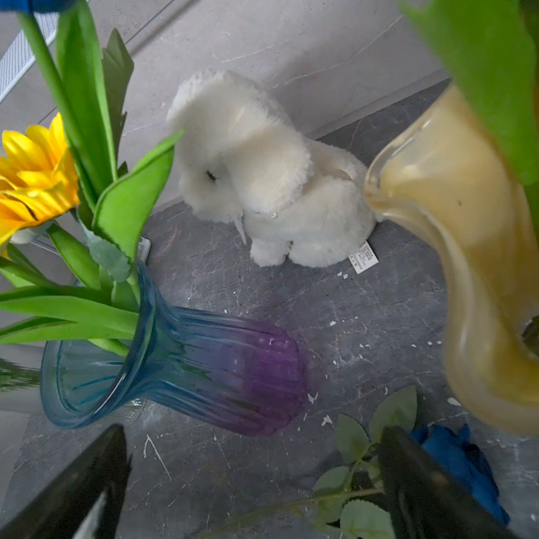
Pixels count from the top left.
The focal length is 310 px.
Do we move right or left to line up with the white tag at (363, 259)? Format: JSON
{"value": "right"}
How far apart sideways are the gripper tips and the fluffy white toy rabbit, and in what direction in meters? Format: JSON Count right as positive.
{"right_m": 0.002}
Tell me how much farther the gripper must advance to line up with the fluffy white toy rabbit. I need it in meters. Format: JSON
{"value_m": 0.164}
